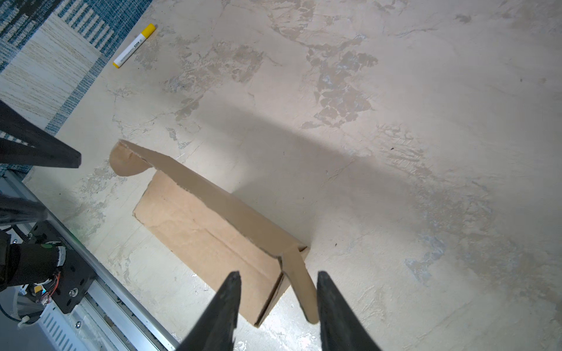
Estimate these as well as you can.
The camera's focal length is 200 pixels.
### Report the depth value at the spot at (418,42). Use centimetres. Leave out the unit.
34

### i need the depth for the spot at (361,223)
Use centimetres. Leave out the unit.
28

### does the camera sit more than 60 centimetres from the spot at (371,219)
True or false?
False

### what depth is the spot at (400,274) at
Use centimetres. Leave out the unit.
25

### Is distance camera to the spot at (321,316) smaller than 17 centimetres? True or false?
True

